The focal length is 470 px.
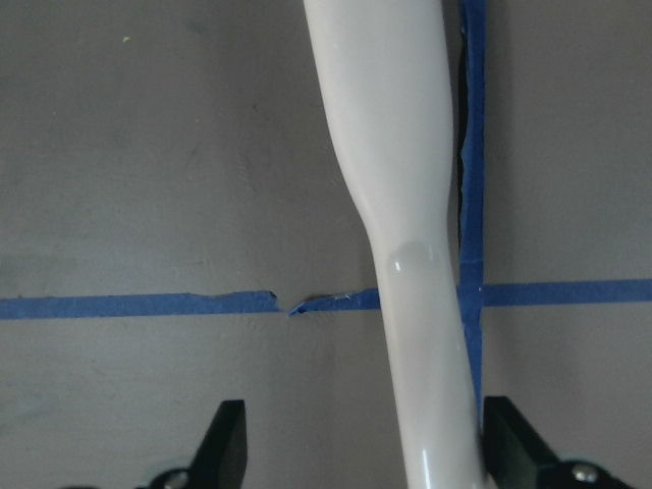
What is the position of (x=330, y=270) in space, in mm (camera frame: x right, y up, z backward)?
(1, -10, -202)

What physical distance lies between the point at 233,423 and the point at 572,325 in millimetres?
147

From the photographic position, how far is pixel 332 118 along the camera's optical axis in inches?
5.58

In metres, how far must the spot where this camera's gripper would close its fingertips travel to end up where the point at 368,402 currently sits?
0.055

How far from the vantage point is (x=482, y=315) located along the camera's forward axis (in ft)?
0.660

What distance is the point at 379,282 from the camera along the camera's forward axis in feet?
0.479

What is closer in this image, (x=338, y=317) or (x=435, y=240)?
(x=435, y=240)

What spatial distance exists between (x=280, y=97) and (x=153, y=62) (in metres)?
0.053

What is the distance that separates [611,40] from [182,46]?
0.165 metres

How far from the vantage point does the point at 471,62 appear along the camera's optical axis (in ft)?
0.595

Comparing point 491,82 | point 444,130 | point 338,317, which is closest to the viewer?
point 444,130

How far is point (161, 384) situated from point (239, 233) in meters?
0.081

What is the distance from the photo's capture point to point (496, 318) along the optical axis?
0.660 ft

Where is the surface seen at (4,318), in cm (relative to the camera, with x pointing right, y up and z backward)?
(-14.8, -3.3, -21.5)

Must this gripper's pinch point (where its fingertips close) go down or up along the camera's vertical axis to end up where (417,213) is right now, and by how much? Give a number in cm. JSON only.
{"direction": "up", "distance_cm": 6.7}

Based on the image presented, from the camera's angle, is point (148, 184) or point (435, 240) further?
point (148, 184)

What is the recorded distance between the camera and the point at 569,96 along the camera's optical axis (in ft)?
0.597

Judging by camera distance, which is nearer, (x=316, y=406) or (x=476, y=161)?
(x=476, y=161)

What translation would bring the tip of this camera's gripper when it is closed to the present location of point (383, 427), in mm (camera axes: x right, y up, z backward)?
(13, -25, -55)

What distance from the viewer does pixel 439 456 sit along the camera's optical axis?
0.433 feet

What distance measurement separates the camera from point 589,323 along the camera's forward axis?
0.655 feet

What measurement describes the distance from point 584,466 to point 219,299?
149mm

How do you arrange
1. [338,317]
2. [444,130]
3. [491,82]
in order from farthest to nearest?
[338,317]
[491,82]
[444,130]

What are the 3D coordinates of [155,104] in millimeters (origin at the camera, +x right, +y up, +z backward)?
(-70, 58, -192)

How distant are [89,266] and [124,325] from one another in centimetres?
3.0

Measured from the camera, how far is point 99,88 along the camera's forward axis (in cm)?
19.2

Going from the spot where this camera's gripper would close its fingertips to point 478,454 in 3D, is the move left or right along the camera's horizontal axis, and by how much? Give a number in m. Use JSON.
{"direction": "right", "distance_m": 0.031}
